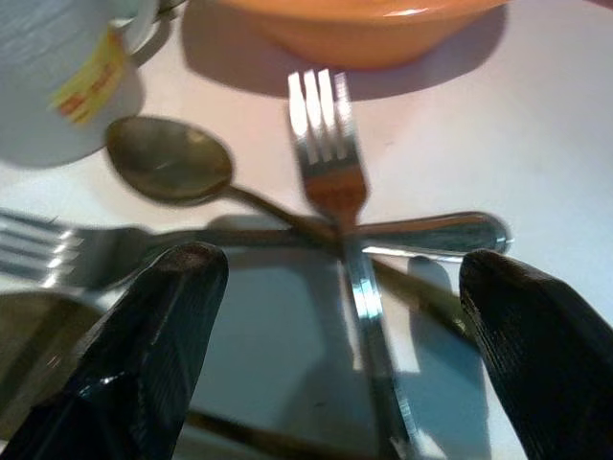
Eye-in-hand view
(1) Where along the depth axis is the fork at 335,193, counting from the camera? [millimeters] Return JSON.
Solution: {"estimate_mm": 153}
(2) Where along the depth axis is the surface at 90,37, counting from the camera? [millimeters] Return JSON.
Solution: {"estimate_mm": 134}
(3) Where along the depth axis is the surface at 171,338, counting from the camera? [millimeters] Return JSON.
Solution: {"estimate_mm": 67}
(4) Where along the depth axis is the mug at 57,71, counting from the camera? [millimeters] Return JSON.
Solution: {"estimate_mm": 130}
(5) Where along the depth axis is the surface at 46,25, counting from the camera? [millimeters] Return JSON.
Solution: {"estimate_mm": 120}
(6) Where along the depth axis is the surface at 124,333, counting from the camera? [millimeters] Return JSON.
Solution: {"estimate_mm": 62}
